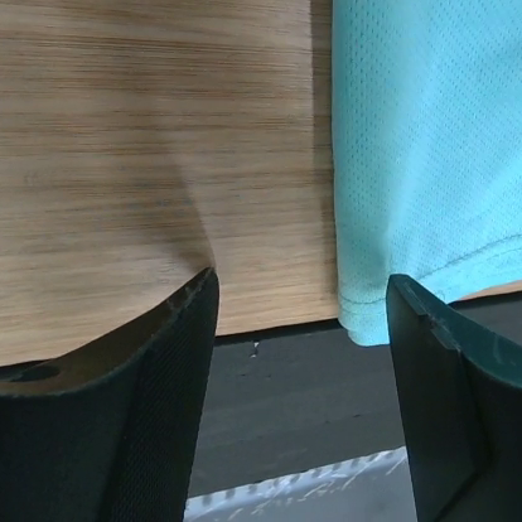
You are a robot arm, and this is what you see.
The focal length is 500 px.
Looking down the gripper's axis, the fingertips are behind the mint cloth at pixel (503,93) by 3 centimeters.
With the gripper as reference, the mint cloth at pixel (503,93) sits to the right.
